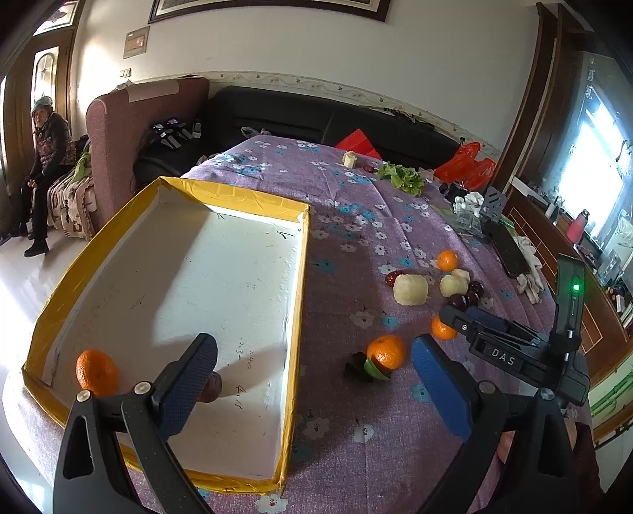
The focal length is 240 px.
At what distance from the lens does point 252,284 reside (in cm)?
24.8

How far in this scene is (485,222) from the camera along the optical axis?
0.488m

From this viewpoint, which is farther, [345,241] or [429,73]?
[429,73]

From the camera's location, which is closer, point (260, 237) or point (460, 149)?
point (260, 237)

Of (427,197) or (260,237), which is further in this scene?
(427,197)

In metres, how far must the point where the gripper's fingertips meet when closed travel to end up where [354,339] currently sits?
0.114

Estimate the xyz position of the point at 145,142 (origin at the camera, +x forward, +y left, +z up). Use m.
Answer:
(0.968, 0.934, 0.680)

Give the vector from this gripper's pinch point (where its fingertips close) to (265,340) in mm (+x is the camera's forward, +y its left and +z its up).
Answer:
(76, 44, -31)

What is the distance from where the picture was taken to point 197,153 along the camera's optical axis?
45.04 inches

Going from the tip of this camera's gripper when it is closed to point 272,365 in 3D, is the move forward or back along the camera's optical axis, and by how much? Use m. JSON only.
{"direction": "forward", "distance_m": 0.061}

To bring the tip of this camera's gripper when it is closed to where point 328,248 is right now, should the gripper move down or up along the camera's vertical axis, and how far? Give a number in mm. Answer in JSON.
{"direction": "up", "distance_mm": 59}

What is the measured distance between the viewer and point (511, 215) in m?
1.104

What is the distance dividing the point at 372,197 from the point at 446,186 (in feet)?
1.013

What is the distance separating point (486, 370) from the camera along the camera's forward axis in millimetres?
225

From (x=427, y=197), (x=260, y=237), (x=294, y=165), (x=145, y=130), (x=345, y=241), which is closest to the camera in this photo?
(x=260, y=237)

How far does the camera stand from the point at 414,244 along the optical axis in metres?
0.384

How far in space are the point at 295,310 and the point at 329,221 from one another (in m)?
0.209

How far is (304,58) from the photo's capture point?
1215 millimetres

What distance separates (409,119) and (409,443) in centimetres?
175.4

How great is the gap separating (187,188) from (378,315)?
0.990ft

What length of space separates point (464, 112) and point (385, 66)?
0.676m

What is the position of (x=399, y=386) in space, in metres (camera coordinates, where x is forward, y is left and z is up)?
(0.201, -0.080, -0.114)

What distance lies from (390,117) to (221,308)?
1.597 m

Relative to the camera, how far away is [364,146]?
1.056 m

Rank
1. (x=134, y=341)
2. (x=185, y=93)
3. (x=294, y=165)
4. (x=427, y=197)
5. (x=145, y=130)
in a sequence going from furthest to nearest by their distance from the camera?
(x=185, y=93) > (x=145, y=130) > (x=427, y=197) > (x=294, y=165) > (x=134, y=341)

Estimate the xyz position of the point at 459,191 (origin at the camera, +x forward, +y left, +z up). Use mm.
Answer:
(576, -405, 210)

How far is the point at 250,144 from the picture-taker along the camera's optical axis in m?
0.567
